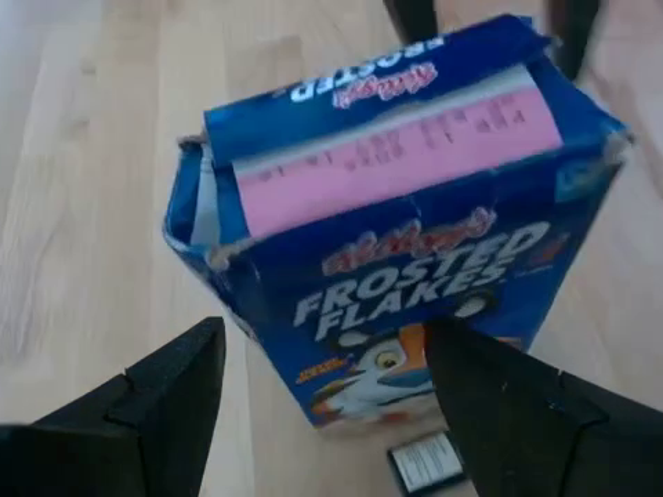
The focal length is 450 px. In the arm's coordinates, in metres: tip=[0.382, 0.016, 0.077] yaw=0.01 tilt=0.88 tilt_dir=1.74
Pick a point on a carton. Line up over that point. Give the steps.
Carton: at (390, 236)
Where the gripper would land: (322, 331)
Offset right in the picture ≈ 0.016 m
Offset up in the picture ≈ 0.000 m
Picture right, in the arm's axes = (cos(yaw), sin(yaw)) = (cos(0.01), sin(0.01)) = (1.000, 0.010)
Picture up, in the arm's axes = (-sin(yaw), cos(yaw)) = (-0.010, 1.000)
Move = offset right × picture right + offset up × picture up = 0.016 × (1.000, 0.010) + 0.000 × (-0.010, 1.000) = (0.016, 0.000) m
Target = tip + move = (0.382, 0.016) + (0.016, 0.000) = (0.398, 0.016) m
Length of the move = √(0.016² + 0.000²) = 0.016 m
Lined up already (within 0.02 m)? 0.016 < 0.02, so yes
